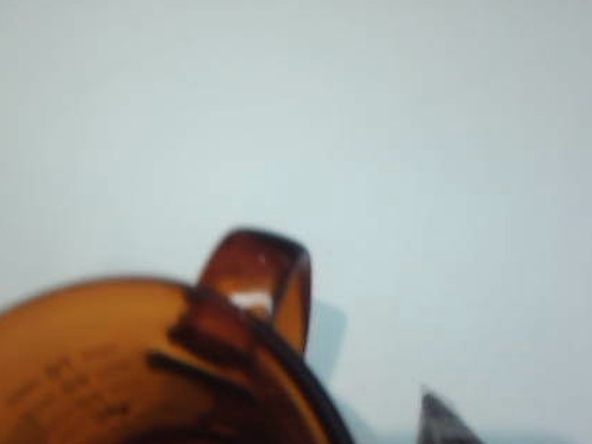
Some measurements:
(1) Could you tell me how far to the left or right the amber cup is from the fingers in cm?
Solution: 0.7 cm to the left
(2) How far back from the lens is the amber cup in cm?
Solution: 9.6 cm
